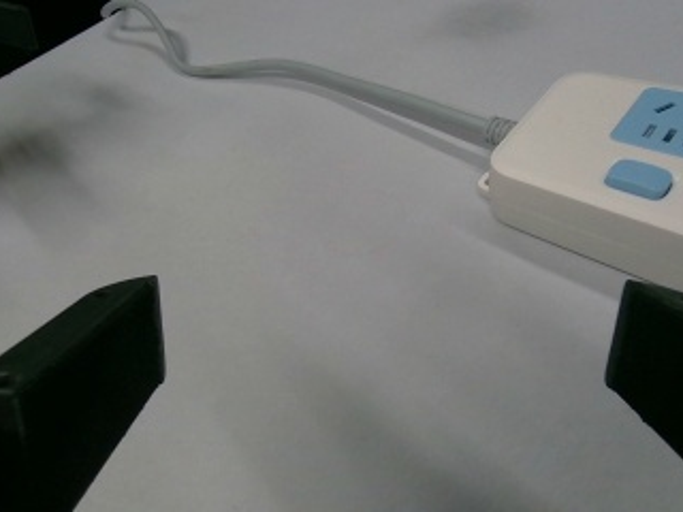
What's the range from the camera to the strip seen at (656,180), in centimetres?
About 14.9 cm.
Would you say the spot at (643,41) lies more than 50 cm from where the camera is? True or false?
False.
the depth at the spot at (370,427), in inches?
About 6.1 in.
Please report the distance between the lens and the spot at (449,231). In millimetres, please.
About 196 mm.
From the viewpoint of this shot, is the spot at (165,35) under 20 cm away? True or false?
False.
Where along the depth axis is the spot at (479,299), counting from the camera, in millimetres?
About 173 mm.
